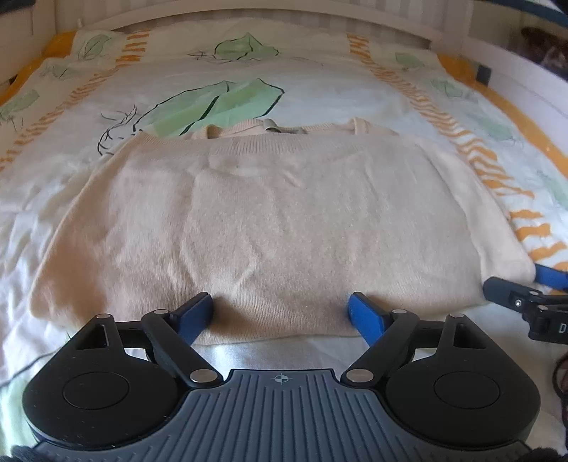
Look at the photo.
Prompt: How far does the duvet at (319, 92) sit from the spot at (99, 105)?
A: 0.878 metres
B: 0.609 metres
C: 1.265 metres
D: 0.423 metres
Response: D

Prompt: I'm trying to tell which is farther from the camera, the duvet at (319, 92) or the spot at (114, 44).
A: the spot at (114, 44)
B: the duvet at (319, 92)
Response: A

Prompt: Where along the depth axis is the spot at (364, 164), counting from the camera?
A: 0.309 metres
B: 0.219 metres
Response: B

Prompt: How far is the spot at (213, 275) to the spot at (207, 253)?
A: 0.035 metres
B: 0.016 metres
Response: B

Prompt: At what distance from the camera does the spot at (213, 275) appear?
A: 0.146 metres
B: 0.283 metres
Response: A

